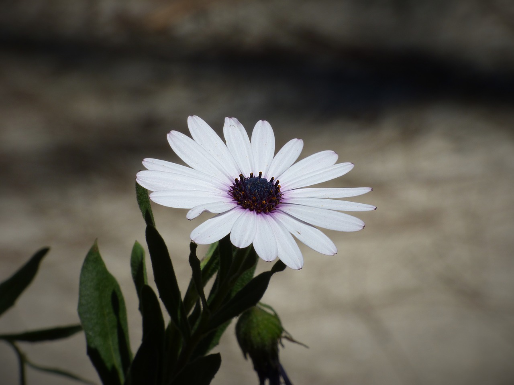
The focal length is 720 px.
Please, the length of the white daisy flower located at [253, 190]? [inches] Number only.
2.3

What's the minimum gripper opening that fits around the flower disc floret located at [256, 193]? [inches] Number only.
0.6

